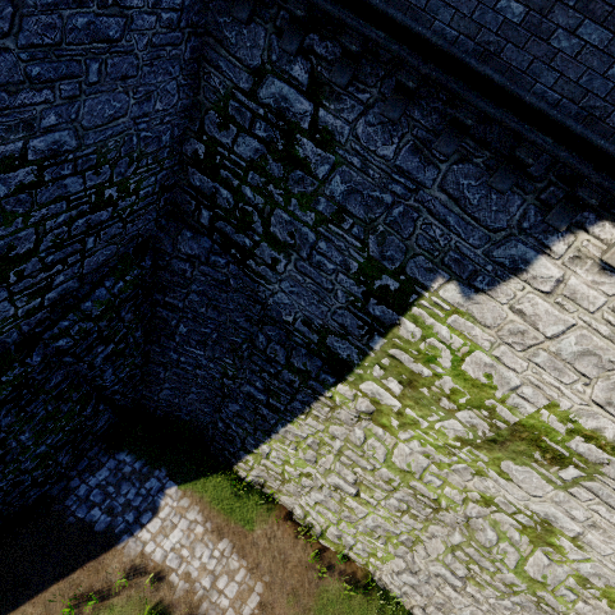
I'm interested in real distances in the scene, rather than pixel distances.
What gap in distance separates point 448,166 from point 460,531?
32.0 feet

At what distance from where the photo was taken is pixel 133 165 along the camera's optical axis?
7802 millimetres

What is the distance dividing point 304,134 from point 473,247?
3.62m

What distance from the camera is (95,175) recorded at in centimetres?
712

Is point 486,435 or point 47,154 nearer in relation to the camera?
point 47,154

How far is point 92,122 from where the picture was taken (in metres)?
6.28

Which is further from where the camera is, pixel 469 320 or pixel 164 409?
pixel 164 409

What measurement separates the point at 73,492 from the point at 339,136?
11.9 meters

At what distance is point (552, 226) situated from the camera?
5.99 metres

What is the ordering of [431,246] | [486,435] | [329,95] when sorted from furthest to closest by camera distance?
[486,435] → [431,246] → [329,95]

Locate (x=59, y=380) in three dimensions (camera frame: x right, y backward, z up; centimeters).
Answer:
(-571, -975, -162)

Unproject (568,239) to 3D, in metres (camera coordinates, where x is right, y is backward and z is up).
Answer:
(4.04, -6.17, 1.07)

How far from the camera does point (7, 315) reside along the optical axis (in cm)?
765

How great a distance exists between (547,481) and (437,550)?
4255mm

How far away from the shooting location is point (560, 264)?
6.44m

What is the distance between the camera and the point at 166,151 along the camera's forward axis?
839 cm

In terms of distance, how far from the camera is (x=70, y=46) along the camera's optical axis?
5.16m

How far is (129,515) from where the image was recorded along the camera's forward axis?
40.0 feet

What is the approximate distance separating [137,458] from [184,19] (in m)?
11.9

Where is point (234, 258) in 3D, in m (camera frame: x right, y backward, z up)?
(-1.79, -10.04, 1.24)

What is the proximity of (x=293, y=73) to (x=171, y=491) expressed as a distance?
471 inches

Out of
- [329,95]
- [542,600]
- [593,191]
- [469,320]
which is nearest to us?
[593,191]

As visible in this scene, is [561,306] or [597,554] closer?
[561,306]
